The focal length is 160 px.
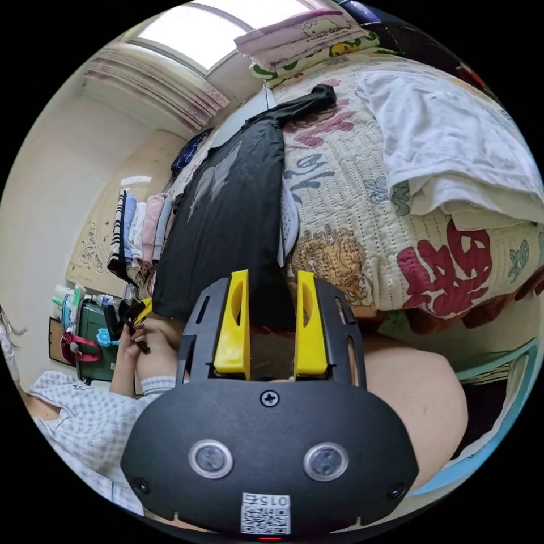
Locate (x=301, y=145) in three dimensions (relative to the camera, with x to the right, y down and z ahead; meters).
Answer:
(0.065, -0.299, 0.296)

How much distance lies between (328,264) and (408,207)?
0.132 meters

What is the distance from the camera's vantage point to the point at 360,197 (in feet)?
0.594

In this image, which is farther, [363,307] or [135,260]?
[135,260]

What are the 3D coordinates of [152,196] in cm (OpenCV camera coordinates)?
(-69.7, -45.4, 70.3)

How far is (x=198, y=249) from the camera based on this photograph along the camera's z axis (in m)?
0.371

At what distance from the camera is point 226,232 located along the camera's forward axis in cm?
30.9

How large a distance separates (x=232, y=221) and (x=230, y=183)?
156mm

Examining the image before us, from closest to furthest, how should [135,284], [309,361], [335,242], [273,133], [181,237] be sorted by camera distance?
[309,361], [335,242], [273,133], [181,237], [135,284]

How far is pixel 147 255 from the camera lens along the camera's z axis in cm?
60.5

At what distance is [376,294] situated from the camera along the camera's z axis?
171 millimetres

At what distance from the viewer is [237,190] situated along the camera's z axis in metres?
0.338

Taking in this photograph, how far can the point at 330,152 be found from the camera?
0.237 meters

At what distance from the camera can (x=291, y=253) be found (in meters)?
0.229

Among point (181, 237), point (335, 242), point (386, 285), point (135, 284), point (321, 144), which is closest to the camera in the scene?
point (386, 285)

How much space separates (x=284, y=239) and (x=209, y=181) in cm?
47.6

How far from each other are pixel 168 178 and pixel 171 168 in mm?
124

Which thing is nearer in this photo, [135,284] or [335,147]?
[335,147]

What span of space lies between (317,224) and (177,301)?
386 millimetres

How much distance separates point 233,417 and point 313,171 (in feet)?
1.045

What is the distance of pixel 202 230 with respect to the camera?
0.389 m

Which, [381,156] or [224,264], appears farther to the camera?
[224,264]

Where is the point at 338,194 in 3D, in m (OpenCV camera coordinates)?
(0.093, -0.116, 0.203)
